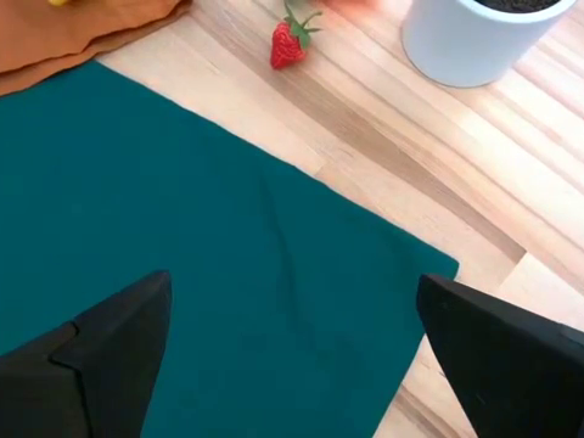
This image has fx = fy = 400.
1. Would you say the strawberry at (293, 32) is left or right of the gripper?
right
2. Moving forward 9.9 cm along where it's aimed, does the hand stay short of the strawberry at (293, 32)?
Yep
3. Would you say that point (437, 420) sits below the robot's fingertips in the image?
Yep
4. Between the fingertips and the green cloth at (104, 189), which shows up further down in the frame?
The fingertips
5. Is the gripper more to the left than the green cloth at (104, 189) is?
Nope
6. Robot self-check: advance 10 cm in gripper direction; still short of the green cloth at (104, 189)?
Yep
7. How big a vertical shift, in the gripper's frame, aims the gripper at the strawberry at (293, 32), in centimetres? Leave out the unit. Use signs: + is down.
-8.6
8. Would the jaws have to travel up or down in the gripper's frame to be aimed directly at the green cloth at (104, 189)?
down
